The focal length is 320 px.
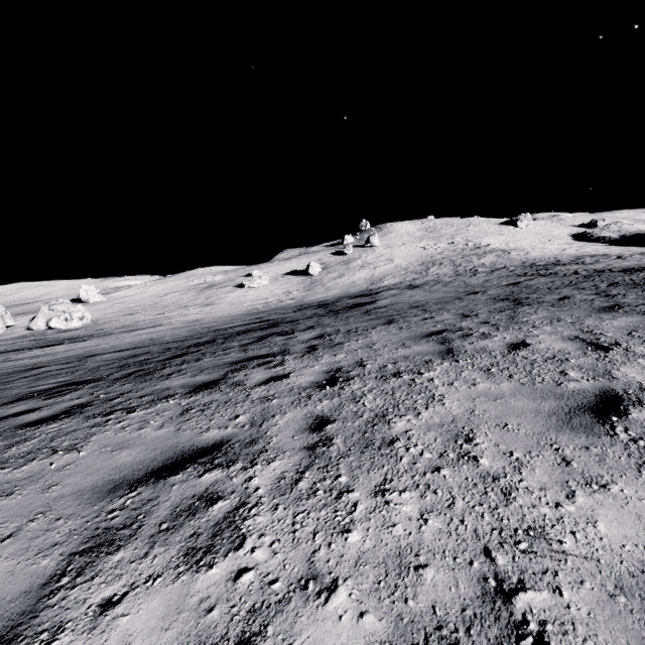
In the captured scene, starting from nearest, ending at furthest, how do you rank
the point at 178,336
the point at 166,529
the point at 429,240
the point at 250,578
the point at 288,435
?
the point at 250,578, the point at 166,529, the point at 288,435, the point at 178,336, the point at 429,240

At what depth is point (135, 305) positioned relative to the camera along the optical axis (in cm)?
4153

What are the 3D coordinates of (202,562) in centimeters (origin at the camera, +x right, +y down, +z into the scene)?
(-72, 145, 194)

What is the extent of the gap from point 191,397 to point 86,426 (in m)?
1.31

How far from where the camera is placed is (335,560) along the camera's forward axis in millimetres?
1854

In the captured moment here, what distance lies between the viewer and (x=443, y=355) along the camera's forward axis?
17.7ft

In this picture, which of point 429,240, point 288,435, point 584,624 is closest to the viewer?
point 584,624

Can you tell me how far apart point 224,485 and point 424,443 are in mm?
1740

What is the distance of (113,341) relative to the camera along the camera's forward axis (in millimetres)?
18938

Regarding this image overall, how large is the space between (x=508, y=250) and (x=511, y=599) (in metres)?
51.1

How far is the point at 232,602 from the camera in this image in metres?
1.69

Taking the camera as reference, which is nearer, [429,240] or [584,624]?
[584,624]

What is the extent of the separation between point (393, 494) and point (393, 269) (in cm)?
4436

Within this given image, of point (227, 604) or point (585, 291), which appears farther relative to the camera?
point (585, 291)

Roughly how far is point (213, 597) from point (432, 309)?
10823 mm

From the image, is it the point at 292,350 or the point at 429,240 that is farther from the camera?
the point at 429,240

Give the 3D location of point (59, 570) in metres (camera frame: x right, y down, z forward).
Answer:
(-1.61, 1.52, 1.97)

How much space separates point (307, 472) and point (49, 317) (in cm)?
3874

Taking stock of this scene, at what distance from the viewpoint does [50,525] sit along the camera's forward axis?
7.79 feet

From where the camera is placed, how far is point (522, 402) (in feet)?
11.2

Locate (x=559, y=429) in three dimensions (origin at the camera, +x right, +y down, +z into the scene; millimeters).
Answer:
(2091, 946, 2842)

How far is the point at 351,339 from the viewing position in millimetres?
7840

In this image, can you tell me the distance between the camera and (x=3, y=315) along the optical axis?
3431cm
